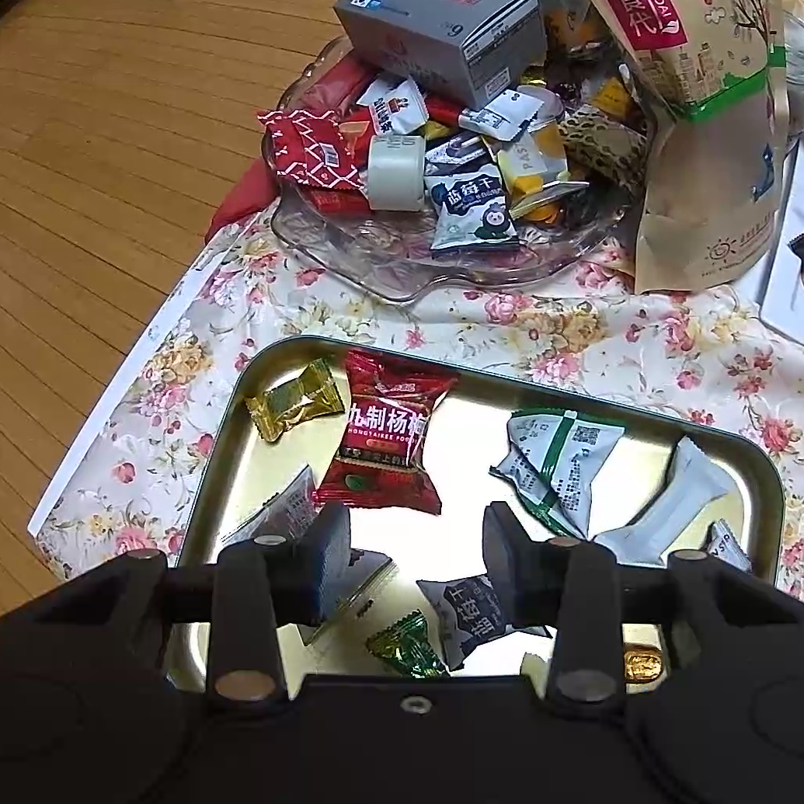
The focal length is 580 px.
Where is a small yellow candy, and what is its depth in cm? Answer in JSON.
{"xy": [294, 408], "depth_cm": 32.1}
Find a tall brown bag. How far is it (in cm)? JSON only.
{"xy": [701, 92], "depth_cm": 24.6}
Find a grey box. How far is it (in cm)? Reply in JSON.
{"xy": [440, 26], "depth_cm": 31.1}
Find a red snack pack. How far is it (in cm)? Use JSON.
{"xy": [390, 441], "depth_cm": 29.7}
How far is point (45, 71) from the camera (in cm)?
96.6
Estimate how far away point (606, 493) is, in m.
0.313
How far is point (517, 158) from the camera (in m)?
0.354
